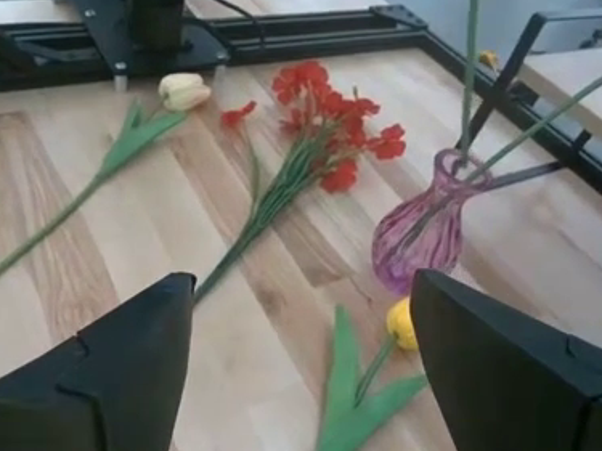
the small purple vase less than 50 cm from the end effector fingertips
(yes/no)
Yes
